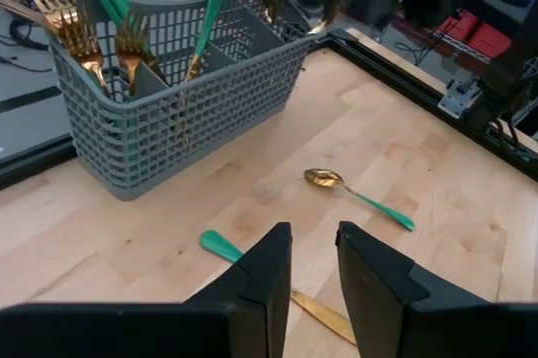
What's the along-axis gap between the gripper tips and the spoon? around 32.5 centimeters
sideways move needed to align with the spoon? right: 7.6 centimeters
